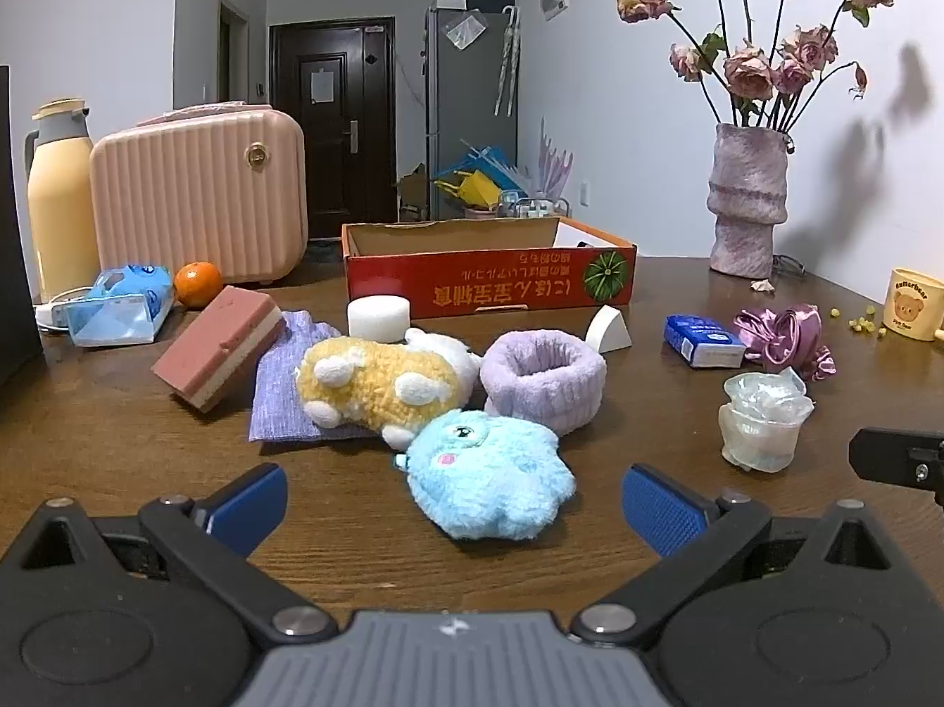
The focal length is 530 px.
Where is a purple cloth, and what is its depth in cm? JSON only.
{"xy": [550, 380], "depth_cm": 31.1}
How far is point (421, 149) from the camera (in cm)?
482.6
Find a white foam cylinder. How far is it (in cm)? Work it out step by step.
Pixel: (382, 317)
Edge pixels: (348, 319), (410, 319)
Span in pixels = 410 − 348 = 62 px
True span ≈ 5.9 cm
Depth = focal length × true span ÷ span in pixels = 530 × 5.9 ÷ 62 = 50.4 cm
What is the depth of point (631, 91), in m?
1.576
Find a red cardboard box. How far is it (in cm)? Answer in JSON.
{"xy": [503, 263], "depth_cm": 55.6}
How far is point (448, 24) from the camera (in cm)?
284.2
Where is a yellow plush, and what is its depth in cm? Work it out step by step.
Pixel: (390, 390)
Edge pixels: (303, 357), (462, 405)
Span in pixels = √((462 − 303)² + (405 − 357)²) = 166 px
True span ≈ 10.2 cm
Depth = focal length × true span ÷ span in pixels = 530 × 10.2 ÷ 166 = 32.6 cm
